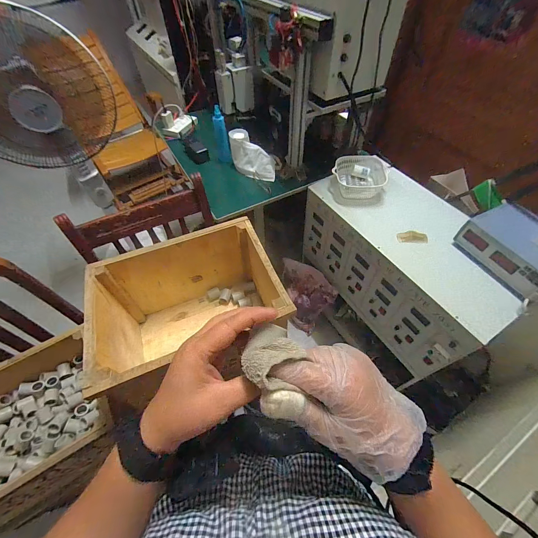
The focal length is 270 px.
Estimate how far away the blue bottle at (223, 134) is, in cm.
104.7
